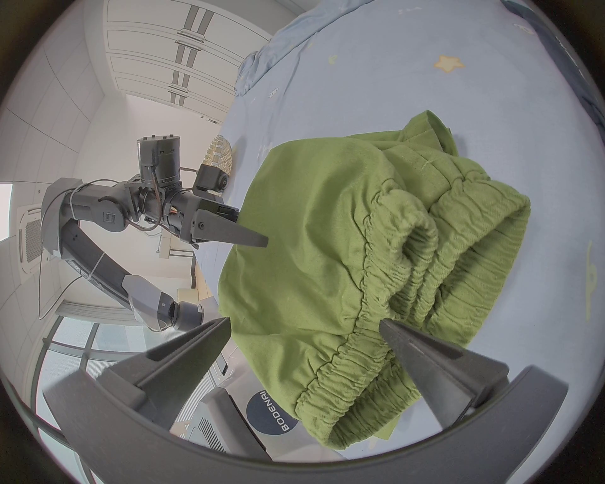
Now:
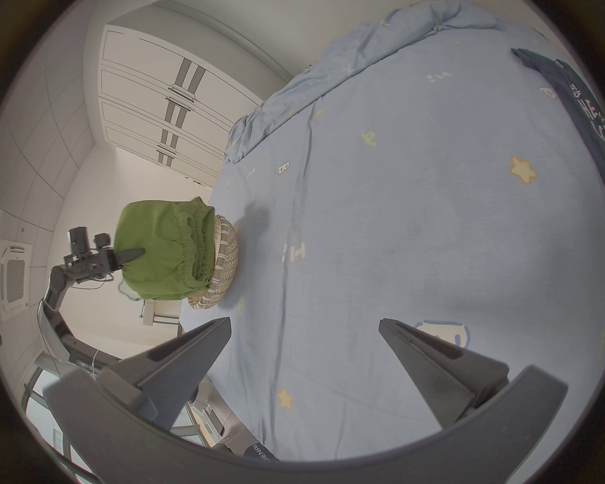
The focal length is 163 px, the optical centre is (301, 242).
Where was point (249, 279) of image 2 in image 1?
[236, 181]
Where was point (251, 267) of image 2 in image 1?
[239, 171]
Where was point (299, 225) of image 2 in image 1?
[272, 131]
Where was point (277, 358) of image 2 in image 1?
hidden
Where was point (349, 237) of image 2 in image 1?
[297, 130]
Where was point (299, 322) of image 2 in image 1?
hidden
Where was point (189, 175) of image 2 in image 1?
[202, 112]
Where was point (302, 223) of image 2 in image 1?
[273, 129]
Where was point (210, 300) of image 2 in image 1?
hidden
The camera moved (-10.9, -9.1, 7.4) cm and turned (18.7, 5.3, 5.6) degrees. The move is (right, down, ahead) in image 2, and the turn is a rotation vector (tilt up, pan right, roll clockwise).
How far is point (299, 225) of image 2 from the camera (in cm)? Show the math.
In image 1: (272, 131)
Lens distortion: too large to triangulate
Estimated depth: about 28.6 cm
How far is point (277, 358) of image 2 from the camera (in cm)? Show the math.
In image 1: hidden, so can't triangulate
Estimated depth: about 22.7 cm
